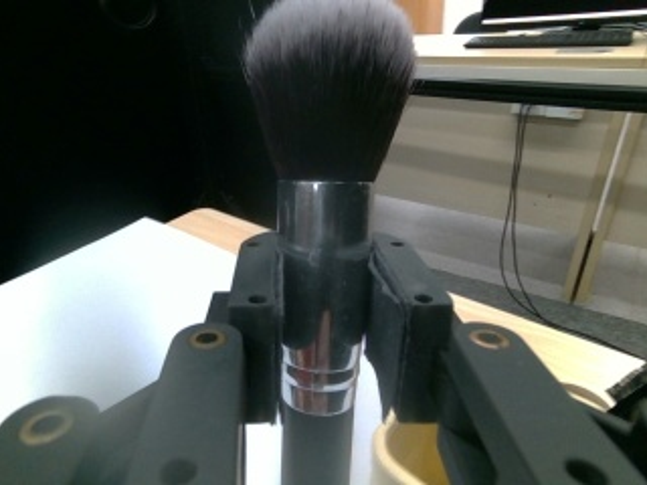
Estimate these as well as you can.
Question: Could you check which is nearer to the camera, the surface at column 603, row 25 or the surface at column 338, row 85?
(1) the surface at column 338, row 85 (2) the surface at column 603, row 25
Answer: 1

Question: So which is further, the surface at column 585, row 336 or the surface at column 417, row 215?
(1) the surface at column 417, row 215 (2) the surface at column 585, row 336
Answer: 1

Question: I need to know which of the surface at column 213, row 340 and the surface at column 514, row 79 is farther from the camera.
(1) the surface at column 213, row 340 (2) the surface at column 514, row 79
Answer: 2

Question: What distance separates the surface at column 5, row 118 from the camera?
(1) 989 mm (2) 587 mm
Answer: 1

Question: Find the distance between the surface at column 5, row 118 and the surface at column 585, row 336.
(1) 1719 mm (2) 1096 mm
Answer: 1

